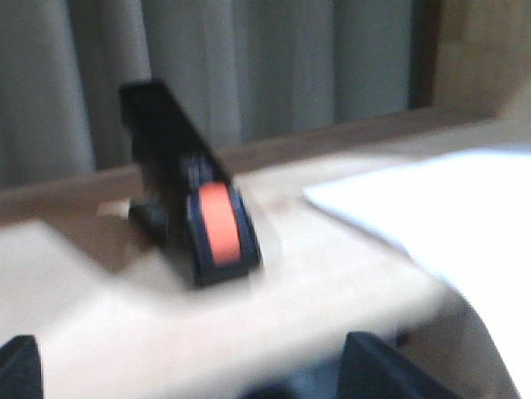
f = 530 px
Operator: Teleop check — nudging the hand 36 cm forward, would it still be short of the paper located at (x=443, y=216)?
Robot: no
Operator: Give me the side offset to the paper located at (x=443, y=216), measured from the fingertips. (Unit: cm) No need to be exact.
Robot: 17 right
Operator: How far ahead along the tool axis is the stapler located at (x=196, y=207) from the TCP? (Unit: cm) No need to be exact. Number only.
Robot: 15
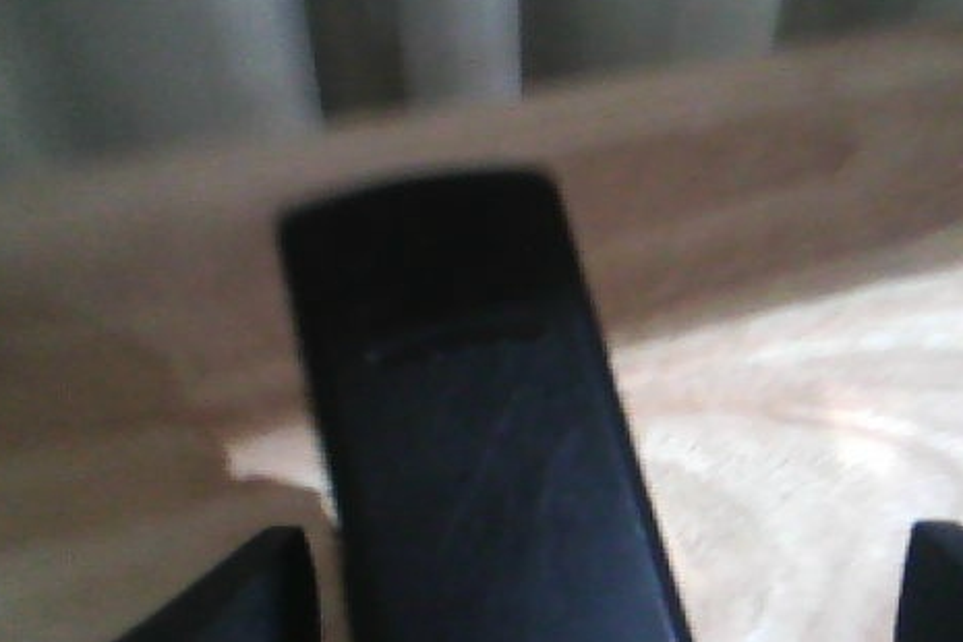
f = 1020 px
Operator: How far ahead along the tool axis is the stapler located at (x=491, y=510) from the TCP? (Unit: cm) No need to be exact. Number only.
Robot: 1
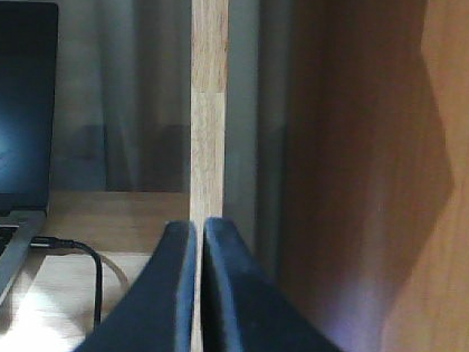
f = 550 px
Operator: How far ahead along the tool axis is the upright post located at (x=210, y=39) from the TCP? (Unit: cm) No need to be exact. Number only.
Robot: 17
